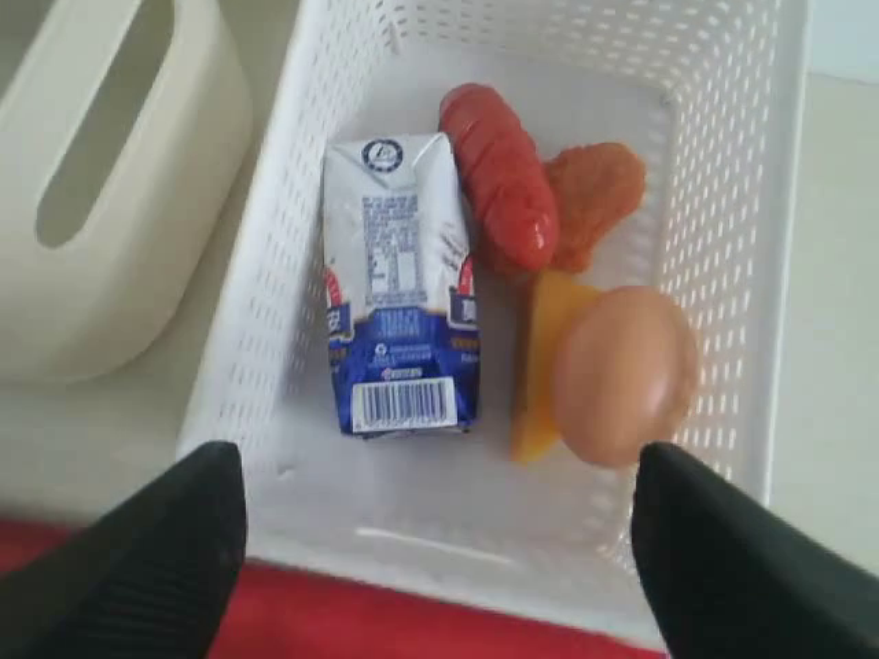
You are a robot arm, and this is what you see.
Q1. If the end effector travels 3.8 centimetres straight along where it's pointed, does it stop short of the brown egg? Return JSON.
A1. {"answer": true}

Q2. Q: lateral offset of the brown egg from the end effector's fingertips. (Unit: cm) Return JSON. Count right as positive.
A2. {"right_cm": 5.3}

